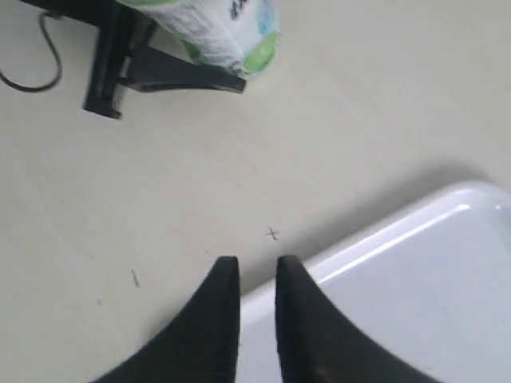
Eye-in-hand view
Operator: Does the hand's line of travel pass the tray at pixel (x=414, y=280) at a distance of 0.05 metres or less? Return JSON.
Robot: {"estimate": false}
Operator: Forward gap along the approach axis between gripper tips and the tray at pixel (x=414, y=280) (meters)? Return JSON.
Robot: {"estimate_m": 0.113}
